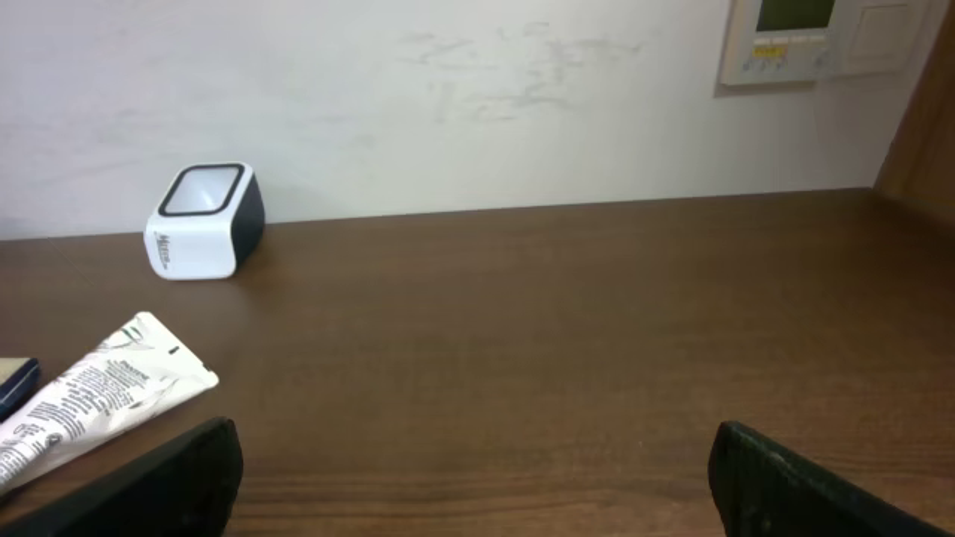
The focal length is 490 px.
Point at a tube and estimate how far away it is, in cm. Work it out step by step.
Location: (141, 373)
Endpoints: (73, 365), (110, 437)
Size in the image = √((110 − 73)² + (437 − 365)²) = 81 px
Actual size ≈ 5.5 cm
Depth = focal length × actual size ÷ size in the image = 490 × 5.5 ÷ 81 = 33.3 cm
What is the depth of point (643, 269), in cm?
48.3
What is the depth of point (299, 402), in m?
0.343
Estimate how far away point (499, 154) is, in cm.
59.2
